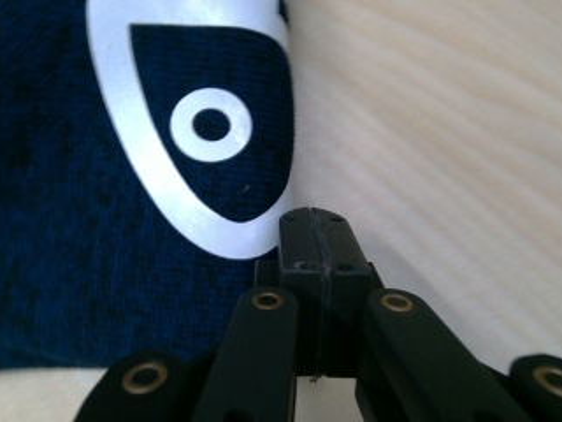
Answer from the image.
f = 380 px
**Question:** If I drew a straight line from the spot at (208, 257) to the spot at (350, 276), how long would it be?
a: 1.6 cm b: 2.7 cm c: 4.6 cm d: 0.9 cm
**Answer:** c: 4.6 cm

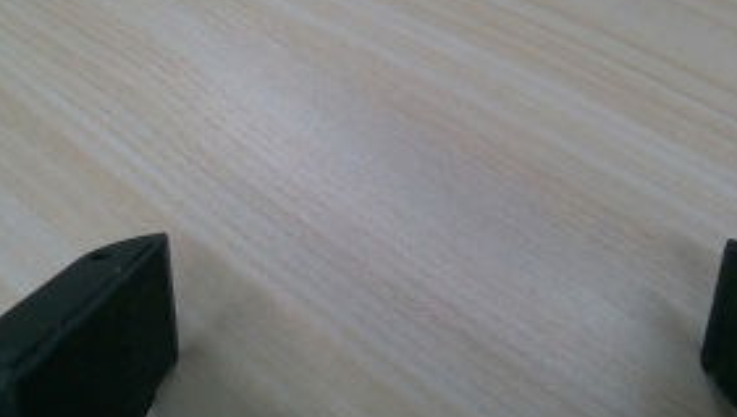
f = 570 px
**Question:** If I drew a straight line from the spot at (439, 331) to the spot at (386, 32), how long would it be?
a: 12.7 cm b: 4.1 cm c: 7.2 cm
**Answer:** c: 7.2 cm

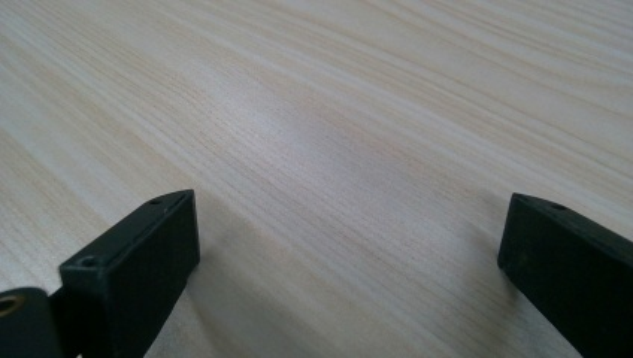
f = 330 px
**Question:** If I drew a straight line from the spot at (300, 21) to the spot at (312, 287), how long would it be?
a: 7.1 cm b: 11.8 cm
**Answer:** b: 11.8 cm

